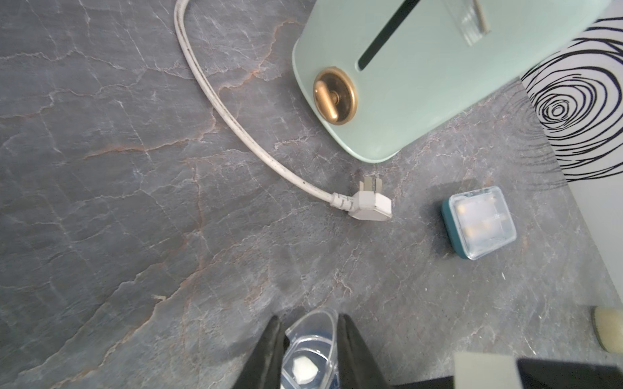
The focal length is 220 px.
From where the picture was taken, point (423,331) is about 21 cm away.
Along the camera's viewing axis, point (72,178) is 13 cm out.
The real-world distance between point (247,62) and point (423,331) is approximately 28 cm.
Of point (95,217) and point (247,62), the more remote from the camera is point (247,62).
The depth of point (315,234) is 19 cm.
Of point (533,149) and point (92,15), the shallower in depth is point (92,15).
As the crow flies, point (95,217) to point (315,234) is 14 cm.
